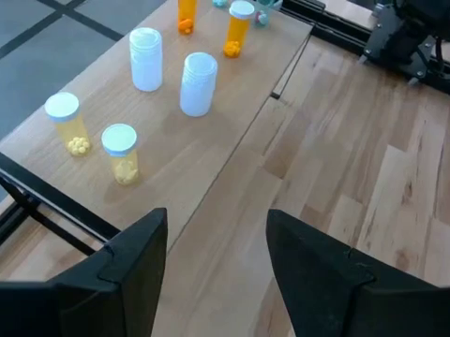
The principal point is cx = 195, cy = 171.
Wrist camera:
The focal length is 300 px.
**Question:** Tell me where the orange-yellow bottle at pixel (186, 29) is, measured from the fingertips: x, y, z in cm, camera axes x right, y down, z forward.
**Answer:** [-2.2, -20.4, 28.6]

